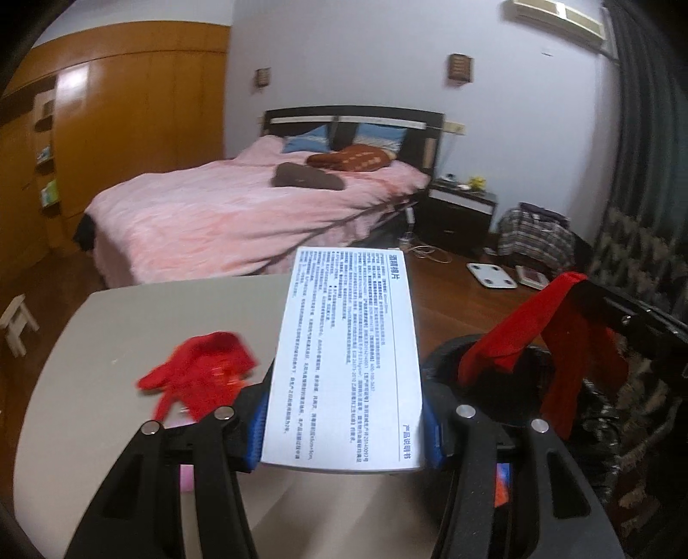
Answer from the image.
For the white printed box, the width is 5.3cm.
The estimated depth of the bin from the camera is 31.7cm.
